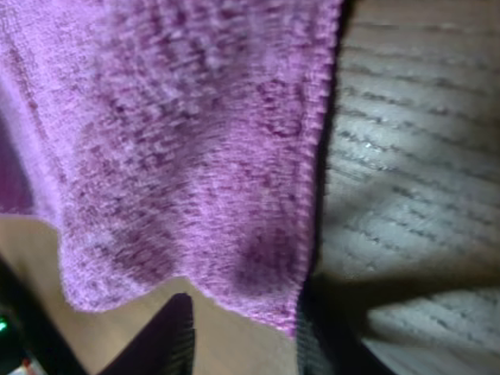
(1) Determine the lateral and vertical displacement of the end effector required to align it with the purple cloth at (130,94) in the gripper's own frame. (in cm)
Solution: Left: 2.9 cm, up: 5.0 cm
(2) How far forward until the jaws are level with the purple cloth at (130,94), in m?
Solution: About 0.025 m
